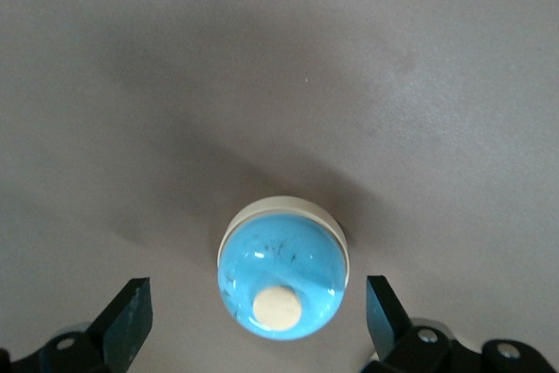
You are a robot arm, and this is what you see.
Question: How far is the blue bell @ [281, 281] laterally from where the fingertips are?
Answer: Best guess: 0.4 in right.

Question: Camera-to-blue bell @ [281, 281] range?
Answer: Looks like 5.8 in.

